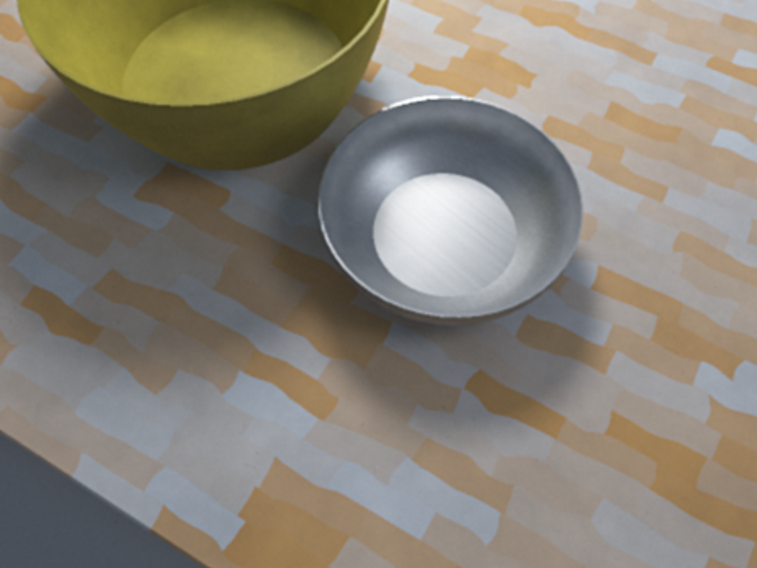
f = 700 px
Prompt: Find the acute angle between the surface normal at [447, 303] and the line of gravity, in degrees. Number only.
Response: 27

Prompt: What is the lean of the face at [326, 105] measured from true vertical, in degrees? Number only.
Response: 17

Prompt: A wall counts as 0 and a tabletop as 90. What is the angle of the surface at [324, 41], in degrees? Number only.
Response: 90

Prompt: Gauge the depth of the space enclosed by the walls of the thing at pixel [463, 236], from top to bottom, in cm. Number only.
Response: 5

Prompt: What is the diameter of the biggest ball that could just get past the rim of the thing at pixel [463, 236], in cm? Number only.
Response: 18

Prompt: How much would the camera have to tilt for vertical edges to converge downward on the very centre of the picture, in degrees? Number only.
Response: 27

